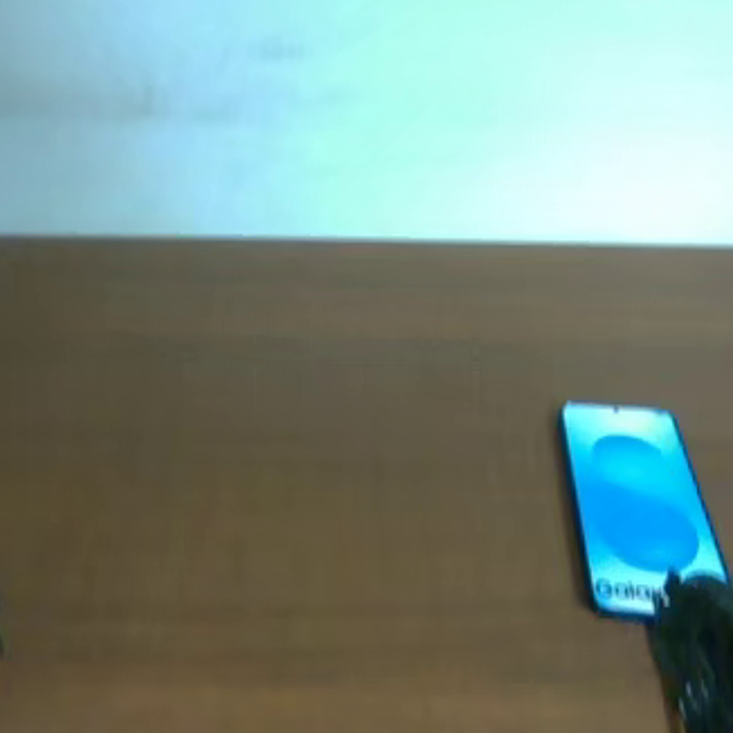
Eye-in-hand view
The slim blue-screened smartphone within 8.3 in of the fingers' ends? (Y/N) N
